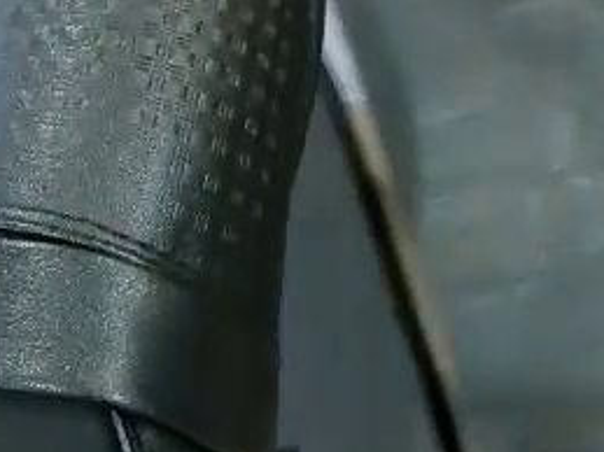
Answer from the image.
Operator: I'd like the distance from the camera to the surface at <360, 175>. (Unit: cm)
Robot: Approx. 33.2 cm.
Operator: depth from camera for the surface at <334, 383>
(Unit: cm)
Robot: Approx. 32.6 cm.
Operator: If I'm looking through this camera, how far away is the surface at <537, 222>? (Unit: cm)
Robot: Approx. 31.1 cm.
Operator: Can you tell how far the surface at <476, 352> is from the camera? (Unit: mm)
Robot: Approx. 313 mm.
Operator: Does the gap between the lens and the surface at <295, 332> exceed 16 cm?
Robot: Yes.
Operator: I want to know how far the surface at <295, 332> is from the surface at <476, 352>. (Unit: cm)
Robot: Approx. 7.2 cm.
